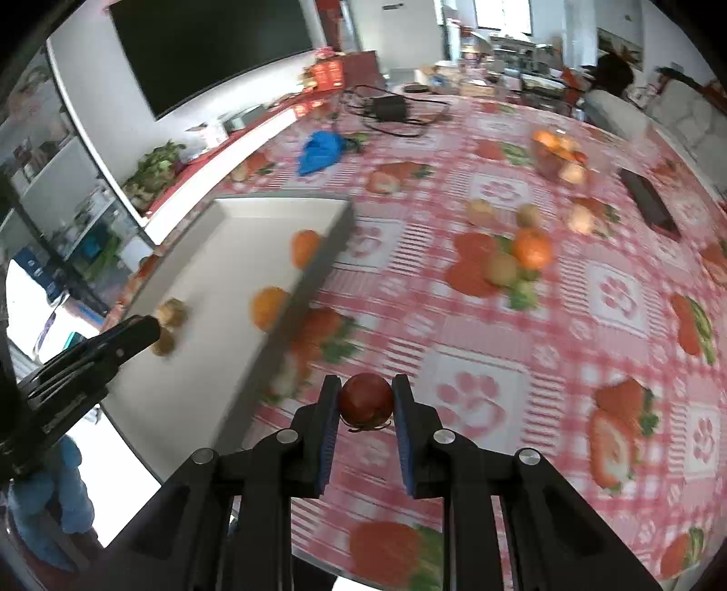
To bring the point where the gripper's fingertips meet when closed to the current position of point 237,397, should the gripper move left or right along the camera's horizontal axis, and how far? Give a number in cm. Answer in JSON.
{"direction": "left", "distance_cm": 8.1}

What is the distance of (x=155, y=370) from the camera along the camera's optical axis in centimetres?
21.4

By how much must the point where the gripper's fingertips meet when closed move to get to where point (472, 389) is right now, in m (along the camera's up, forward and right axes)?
(-0.014, 0.037, 0.067)

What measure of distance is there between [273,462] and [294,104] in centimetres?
243.4

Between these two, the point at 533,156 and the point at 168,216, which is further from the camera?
the point at 168,216

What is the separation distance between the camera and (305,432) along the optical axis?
79 mm

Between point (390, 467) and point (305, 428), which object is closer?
point (305, 428)

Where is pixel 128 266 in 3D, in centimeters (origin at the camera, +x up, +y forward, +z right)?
(23.9, 110.6, -128.7)

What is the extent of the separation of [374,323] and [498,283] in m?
0.102

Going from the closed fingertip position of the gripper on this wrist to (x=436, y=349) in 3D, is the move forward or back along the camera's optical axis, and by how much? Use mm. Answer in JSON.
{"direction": "forward", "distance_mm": 57}

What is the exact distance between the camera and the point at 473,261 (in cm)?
22.3

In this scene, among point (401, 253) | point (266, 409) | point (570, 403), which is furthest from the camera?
point (401, 253)

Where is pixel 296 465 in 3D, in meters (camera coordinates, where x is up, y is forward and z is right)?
(-0.043, 0.067, -0.019)

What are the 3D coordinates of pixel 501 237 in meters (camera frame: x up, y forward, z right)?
(0.068, 0.233, 0.126)

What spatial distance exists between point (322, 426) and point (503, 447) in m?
0.123

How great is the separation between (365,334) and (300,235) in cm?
9.9

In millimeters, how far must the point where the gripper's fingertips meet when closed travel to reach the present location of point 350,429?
52

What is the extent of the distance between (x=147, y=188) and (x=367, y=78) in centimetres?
218.0

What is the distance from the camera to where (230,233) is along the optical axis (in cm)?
30.9

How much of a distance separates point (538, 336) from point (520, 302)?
32 millimetres

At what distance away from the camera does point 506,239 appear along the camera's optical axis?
231mm

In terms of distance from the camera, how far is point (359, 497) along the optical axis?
14.0 cm

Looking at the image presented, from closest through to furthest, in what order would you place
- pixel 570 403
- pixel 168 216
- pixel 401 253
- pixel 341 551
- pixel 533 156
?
pixel 341 551
pixel 570 403
pixel 401 253
pixel 533 156
pixel 168 216

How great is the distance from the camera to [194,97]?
1187mm

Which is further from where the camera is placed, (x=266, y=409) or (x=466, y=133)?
(x=466, y=133)

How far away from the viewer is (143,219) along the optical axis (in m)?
1.097

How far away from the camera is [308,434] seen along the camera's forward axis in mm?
78
